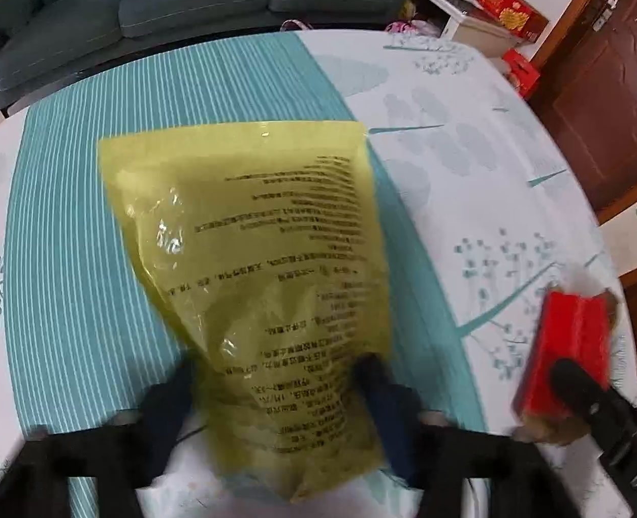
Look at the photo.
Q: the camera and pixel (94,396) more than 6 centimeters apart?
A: yep
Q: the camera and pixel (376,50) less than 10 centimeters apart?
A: nope
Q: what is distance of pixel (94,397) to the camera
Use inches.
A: 3.5 inches
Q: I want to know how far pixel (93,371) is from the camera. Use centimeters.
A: 9.3 centimeters
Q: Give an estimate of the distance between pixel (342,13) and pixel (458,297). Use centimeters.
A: 176.6 centimeters
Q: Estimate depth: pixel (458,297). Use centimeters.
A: 14.3 centimeters
